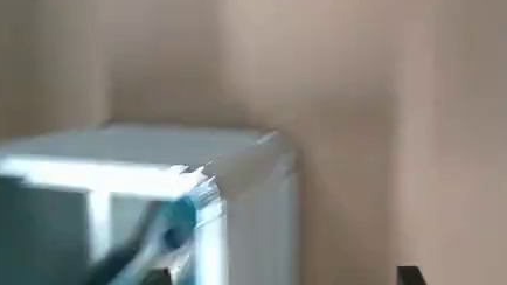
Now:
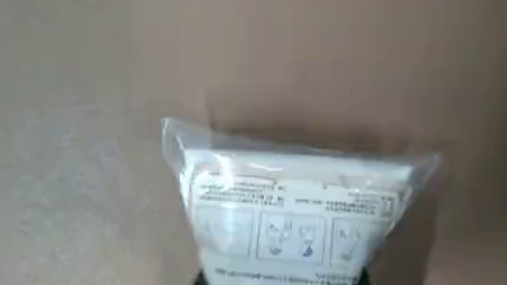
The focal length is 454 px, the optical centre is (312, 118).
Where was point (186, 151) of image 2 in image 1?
out of view
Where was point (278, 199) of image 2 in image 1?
out of view
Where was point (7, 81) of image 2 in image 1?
out of view
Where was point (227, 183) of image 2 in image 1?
out of view
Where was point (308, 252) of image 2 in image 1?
out of view
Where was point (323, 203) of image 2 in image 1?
out of view
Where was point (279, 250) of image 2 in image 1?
out of view
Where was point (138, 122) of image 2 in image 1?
out of view
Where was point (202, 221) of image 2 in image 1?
out of view
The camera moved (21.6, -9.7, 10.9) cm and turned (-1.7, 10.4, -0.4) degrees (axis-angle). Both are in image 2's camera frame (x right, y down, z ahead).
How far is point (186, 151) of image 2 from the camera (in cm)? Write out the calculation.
In image 1: out of view, so can't triangulate
Depth ≈ 13.6 cm
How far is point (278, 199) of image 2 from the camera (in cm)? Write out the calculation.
In image 1: out of view, so can't triangulate
Depth ≈ 12.4 cm
